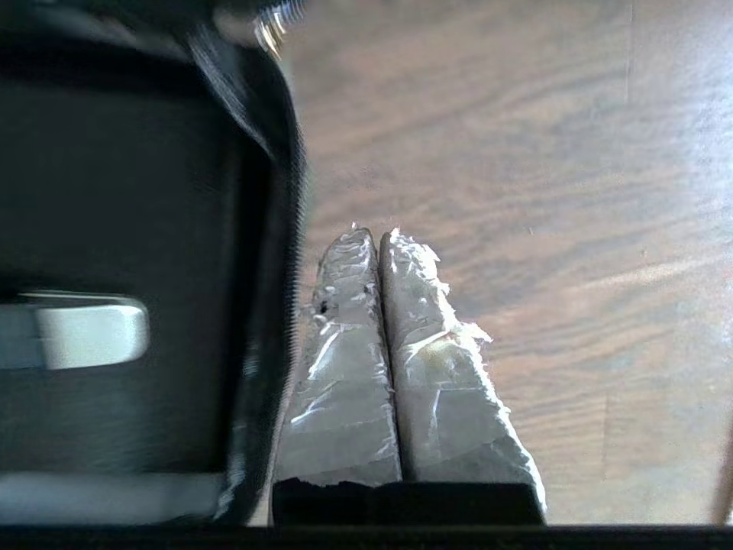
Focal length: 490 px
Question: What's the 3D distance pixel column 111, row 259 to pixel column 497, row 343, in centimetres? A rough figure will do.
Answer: I get 31 cm.

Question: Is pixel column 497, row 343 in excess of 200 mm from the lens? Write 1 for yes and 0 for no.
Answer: 1

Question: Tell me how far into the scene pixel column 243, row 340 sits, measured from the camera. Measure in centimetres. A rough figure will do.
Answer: Close to 17 cm.

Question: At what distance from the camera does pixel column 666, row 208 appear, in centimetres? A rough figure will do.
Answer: About 37 cm.

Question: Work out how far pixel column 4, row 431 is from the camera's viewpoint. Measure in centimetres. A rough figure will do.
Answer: 18 cm.

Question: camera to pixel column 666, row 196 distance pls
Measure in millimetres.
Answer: Somewhere near 364 mm.

